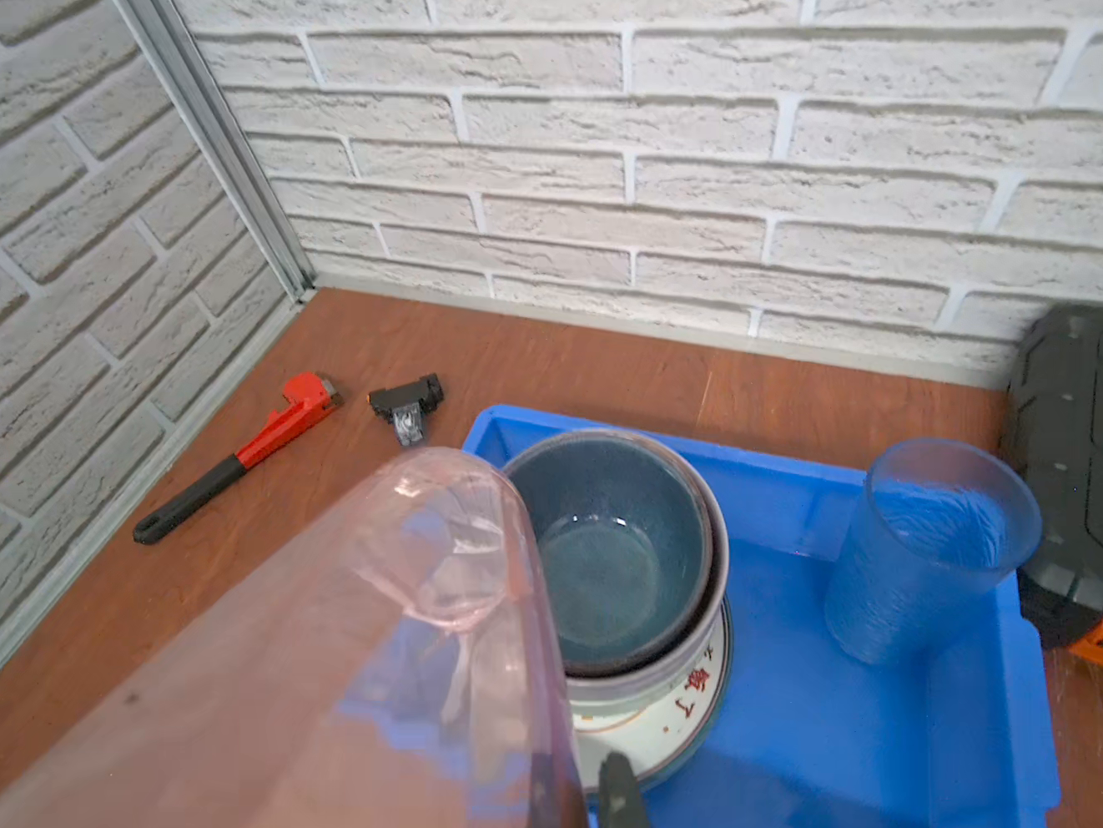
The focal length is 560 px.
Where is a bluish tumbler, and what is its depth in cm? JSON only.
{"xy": [943, 529], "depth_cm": 36.2}
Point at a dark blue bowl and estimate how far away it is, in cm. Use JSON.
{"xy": [615, 505], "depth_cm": 37.7}
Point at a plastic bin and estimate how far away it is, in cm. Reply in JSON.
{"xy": [859, 800], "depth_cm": 35.2}
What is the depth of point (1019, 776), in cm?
27.0
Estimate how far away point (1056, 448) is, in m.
0.394
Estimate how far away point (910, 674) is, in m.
0.390
